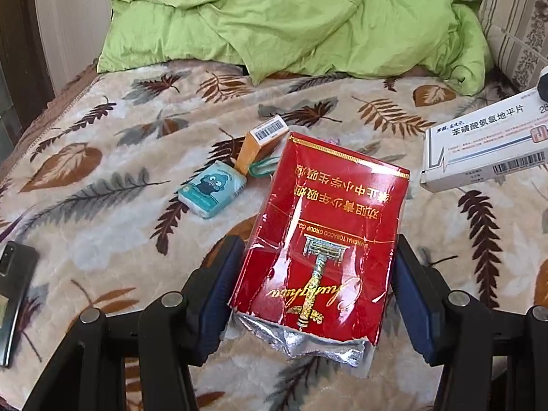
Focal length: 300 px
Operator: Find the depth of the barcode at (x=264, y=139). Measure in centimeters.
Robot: About 32.0 cm
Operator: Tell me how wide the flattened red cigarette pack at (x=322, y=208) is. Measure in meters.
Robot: About 0.051 m
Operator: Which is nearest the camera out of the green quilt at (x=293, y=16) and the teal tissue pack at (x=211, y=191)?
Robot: The teal tissue pack
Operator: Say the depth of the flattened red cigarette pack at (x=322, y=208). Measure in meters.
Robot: About 0.110 m
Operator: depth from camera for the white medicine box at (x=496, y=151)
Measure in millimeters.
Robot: About 161 mm
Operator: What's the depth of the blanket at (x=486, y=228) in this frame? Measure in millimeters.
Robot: About 338 mm
